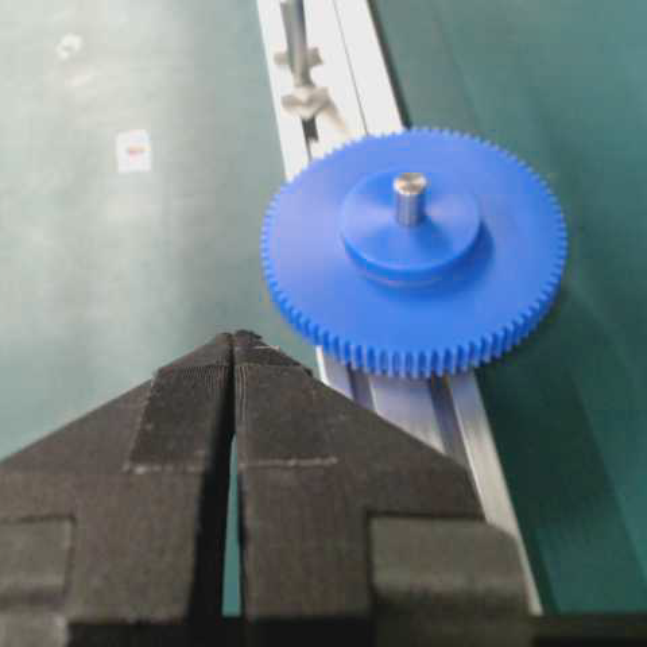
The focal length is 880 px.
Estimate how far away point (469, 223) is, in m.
0.318
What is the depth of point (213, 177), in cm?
44.3
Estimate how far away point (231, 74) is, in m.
0.484
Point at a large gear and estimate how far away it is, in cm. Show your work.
Pixel: (430, 295)
Edges: (266, 278), (566, 230)
Span in pixels = sqrt((566 - 266)^2 + (278 - 230)^2) = 304 px
True span ≈ 11.1 cm
Distance = focal length * true span / span in pixels = 880 * 11.1 / 304 = 32.1 cm
